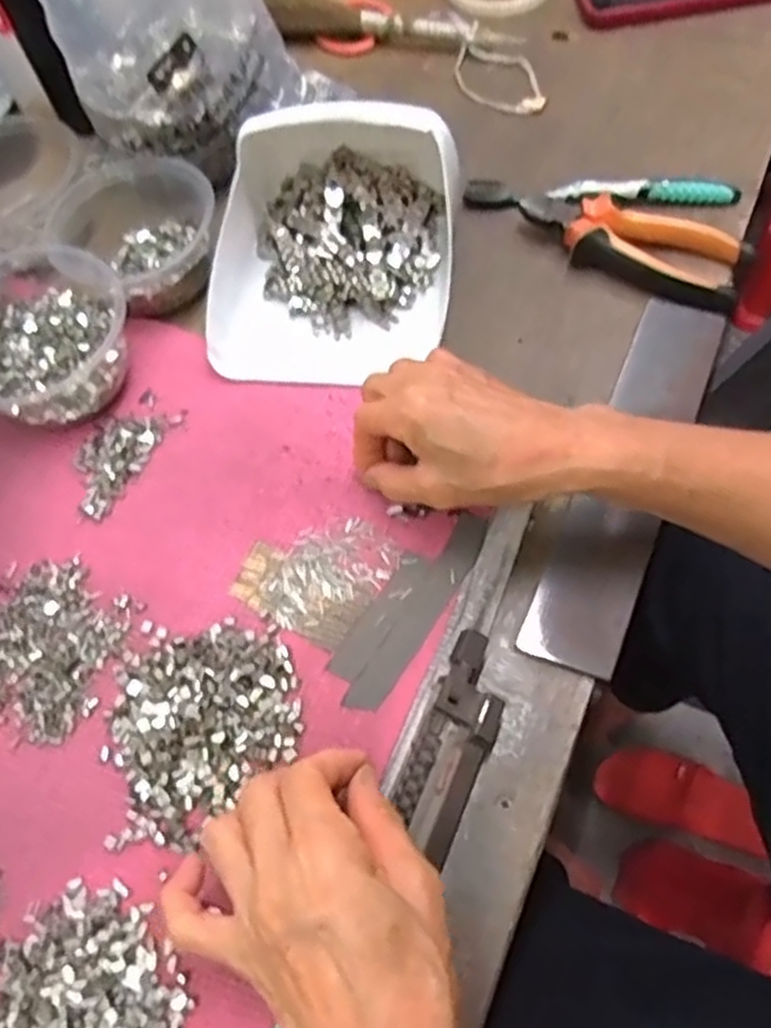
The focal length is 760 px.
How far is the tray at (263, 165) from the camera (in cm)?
48.9
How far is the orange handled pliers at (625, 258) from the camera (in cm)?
51.6
